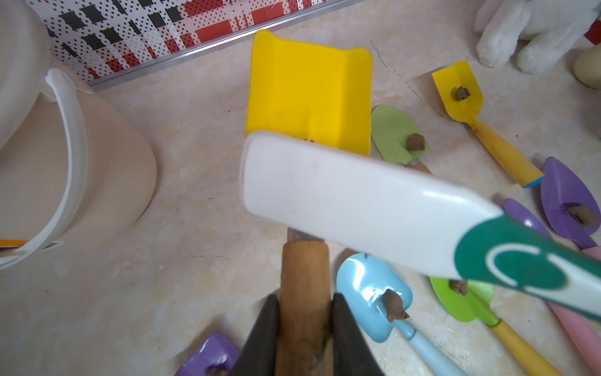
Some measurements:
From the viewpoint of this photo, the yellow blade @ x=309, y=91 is 0.126 m away.
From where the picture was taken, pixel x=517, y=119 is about 0.332 m away.
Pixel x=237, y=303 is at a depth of 0.258 m.
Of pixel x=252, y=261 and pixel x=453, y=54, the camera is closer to pixel x=252, y=261.
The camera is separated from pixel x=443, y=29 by 0.398 m.
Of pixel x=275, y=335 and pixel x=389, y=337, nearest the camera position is pixel x=275, y=335.
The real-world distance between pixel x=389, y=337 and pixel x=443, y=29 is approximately 0.495 m.
